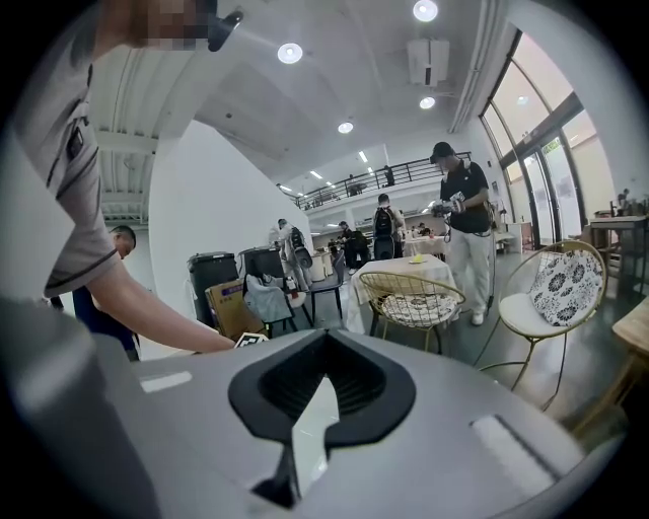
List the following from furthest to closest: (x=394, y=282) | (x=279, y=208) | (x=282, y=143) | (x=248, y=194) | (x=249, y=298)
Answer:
(x=282, y=143) > (x=279, y=208) > (x=248, y=194) > (x=249, y=298) > (x=394, y=282)

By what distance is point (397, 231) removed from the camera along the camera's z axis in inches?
81.42

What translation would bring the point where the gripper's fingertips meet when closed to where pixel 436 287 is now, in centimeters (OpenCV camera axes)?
(66.5, 13.8, 70.0)

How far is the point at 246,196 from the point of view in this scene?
8.982ft

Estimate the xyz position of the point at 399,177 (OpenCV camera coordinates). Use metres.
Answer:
(2.754, -3.037, 5.261)

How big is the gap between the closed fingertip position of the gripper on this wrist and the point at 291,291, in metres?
1.42

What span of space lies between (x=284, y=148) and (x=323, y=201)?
293.8cm

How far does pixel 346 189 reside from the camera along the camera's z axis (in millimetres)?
6209

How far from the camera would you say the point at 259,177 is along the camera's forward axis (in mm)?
3163

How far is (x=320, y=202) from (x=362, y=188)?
2.01m

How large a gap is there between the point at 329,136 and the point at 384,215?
543.8 cm

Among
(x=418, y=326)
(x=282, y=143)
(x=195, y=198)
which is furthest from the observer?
(x=282, y=143)

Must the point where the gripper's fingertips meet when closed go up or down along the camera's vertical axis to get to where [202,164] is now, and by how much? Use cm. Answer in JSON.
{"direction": "up", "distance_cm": 152.8}

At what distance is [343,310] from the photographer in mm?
2048

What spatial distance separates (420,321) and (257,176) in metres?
3.87

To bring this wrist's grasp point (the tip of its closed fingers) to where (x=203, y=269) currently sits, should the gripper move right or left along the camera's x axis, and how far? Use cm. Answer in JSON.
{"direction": "left", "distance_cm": 137.7}

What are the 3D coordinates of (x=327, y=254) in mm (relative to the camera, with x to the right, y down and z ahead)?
(-34, -33, 4937)

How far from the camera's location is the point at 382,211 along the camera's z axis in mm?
2062

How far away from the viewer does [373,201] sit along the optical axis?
5471 millimetres

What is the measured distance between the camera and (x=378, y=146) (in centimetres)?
587.4

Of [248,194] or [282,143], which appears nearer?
[248,194]

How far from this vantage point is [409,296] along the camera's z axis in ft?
2.97

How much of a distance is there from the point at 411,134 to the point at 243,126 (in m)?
6.51

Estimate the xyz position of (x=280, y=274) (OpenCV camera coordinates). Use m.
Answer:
(-0.809, 0.310, 2.516)

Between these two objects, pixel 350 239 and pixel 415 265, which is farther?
pixel 350 239

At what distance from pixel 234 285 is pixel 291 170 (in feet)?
24.53

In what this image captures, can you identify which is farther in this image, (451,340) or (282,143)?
(282,143)
